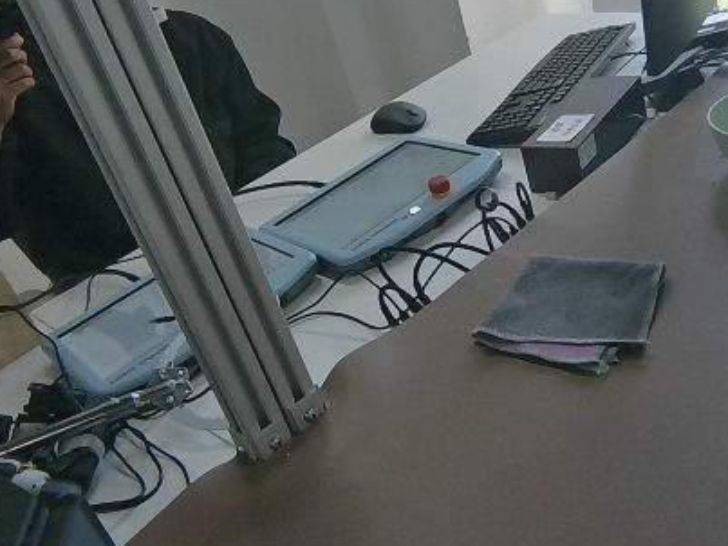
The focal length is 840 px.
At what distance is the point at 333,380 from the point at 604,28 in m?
1.08

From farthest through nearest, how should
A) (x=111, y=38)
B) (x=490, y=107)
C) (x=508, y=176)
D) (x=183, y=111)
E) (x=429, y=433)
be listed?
1. (x=490, y=107)
2. (x=508, y=176)
3. (x=429, y=433)
4. (x=183, y=111)
5. (x=111, y=38)

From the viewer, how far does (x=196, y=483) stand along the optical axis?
0.63 m

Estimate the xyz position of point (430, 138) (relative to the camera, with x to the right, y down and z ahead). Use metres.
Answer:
(0.108, -0.218, 1.349)

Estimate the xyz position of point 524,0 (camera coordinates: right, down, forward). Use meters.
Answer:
(0.512, -0.870, 2.612)

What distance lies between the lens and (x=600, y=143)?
41.77 inches

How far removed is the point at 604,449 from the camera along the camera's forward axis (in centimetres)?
53.7

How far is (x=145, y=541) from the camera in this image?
0.60m

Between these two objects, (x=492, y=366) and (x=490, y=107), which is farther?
(x=490, y=107)

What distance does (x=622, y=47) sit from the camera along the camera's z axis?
1364 mm

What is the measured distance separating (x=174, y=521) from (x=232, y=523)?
0.155 feet

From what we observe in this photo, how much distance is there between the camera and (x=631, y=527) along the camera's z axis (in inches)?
18.91

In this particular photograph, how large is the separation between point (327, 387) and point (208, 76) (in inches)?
43.66

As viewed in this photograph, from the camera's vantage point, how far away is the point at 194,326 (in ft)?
1.90

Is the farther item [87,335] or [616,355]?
[87,335]

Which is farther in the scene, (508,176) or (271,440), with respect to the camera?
(508,176)

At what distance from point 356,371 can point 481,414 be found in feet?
0.42

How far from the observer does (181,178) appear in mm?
541

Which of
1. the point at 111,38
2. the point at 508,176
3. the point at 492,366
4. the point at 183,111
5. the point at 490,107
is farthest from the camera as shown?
the point at 490,107

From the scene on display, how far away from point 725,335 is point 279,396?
1.072 ft

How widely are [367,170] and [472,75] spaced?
0.44 meters

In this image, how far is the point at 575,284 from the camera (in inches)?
26.90

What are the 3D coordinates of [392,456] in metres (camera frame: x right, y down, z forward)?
(0.021, 0.127, 0.594)
